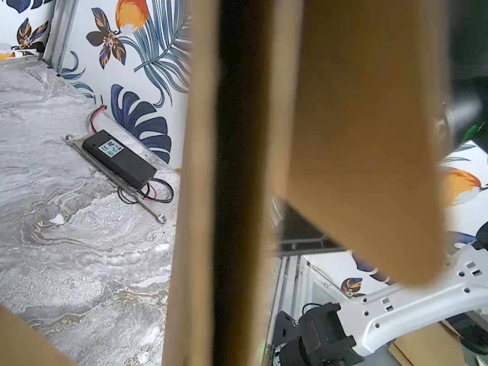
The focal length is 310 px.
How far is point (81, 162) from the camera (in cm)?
59.0
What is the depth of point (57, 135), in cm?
59.9
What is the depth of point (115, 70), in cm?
75.3
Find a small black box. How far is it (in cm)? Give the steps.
Pixel: (106, 149)
Edges: (89, 137), (148, 181)
Apparent size = √((148 - 89)² + (181 - 137)²) = 74 px
True size ≈ 14.0 cm
Distance = focal length · true size / apparent size = 310 · 14.0 / 74 = 58.6 cm
